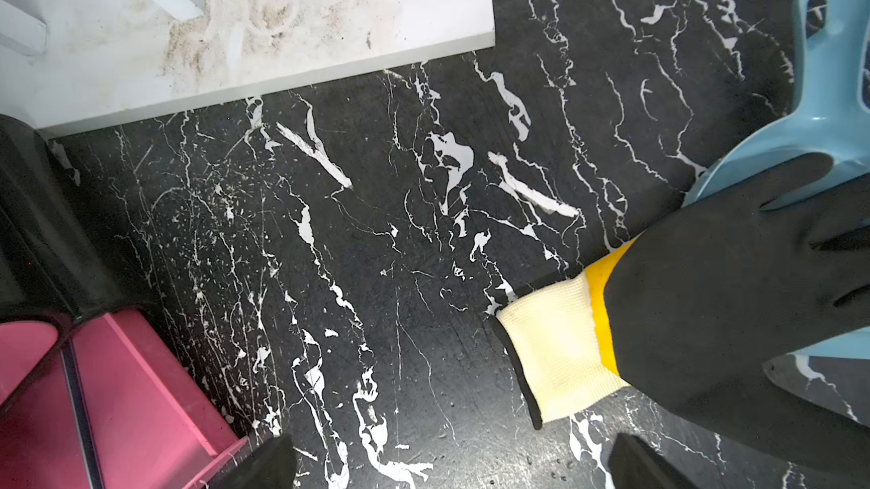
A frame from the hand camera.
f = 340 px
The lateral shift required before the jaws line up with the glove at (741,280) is sixteen centimetres to the right.
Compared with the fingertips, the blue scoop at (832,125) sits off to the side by twenty-one centimetres to the right.
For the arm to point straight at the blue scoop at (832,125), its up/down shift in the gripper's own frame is seven centimetres up.
